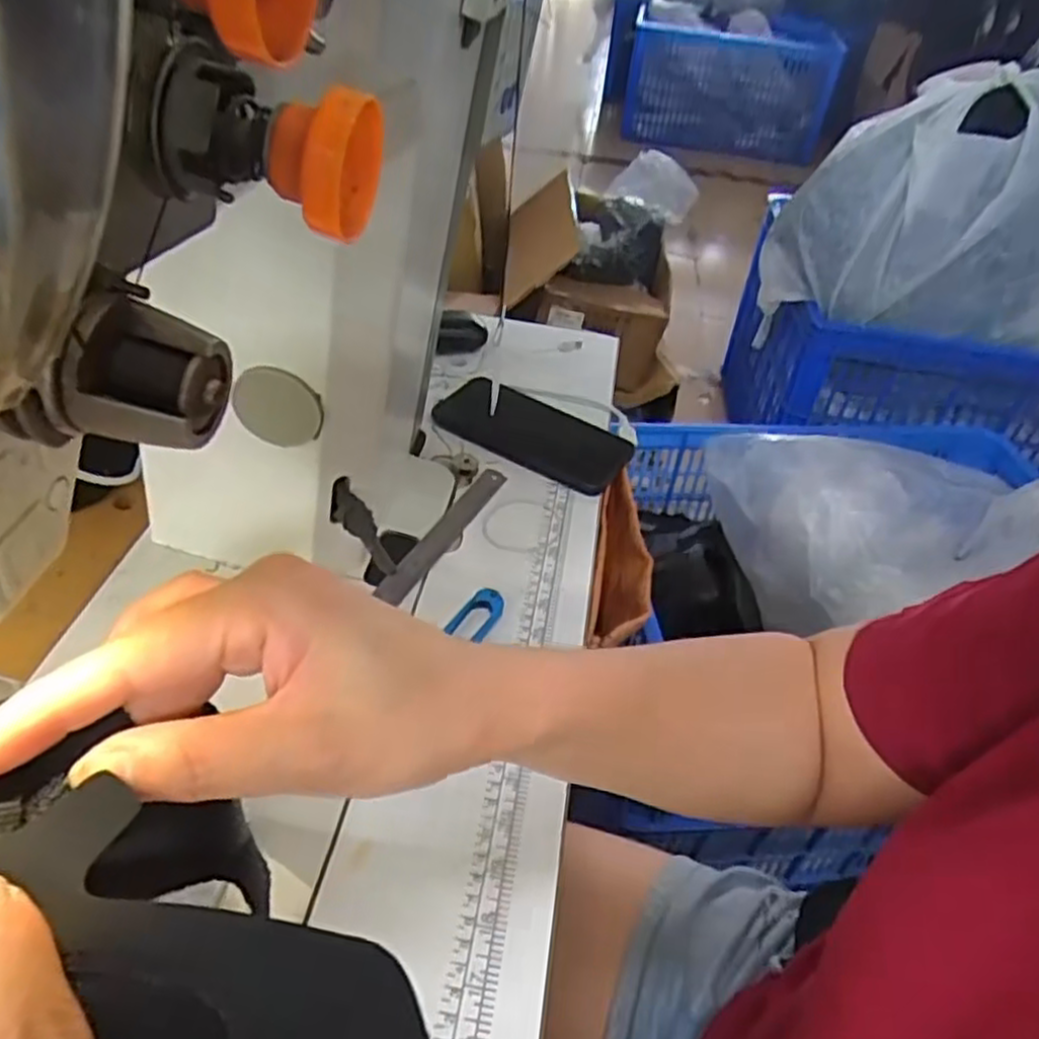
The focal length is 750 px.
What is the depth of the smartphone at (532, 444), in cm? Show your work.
Edge pixels: (446, 396), (619, 473)
Physical span across the line of sight ≈ 15.9 cm
Apparent span = √((619 - 446)² + (473 - 396)²) = 189 px
Distance = focal length · physical span / apparent span = 750 · 15.9 / 189 = 63.1 cm
